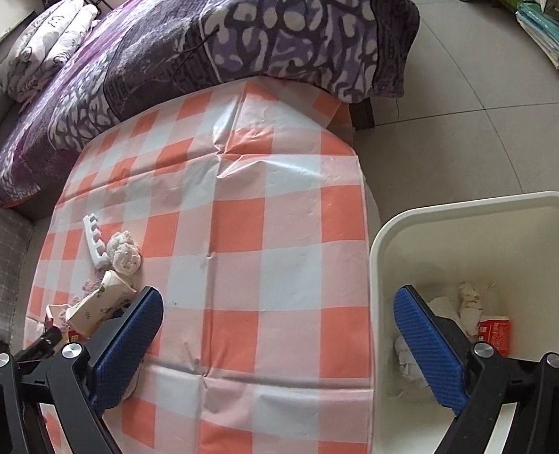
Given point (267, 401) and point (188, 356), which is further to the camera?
point (188, 356)

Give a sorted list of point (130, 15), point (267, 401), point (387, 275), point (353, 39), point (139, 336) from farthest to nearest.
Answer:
1. point (130, 15)
2. point (353, 39)
3. point (387, 275)
4. point (267, 401)
5. point (139, 336)

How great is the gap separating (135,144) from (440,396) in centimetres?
50.0

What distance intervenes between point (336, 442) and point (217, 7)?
587 millimetres

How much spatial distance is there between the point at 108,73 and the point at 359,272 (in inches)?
24.24

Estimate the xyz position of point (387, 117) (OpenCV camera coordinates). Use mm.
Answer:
(245, -246, 592)

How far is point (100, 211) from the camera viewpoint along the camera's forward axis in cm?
39.9

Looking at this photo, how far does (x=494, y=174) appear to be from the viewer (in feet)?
1.470

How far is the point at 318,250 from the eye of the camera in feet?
0.805

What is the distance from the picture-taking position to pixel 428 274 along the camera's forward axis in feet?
1.129

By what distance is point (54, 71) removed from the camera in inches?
43.40

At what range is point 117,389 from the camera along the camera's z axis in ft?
0.238

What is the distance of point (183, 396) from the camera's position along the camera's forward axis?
235 millimetres

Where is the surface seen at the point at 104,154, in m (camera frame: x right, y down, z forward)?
(-0.333, -0.133, 0.469)

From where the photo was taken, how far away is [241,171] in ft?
1.011

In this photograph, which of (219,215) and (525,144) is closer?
(219,215)

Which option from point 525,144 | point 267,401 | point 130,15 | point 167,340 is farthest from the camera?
point 130,15

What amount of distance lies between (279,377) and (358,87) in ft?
1.322

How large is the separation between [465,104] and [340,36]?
0.392 m

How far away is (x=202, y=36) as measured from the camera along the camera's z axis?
39.4cm

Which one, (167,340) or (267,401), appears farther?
(167,340)

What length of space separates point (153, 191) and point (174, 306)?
160 millimetres

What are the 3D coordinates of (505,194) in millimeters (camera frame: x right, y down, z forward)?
(427, -55, 426)
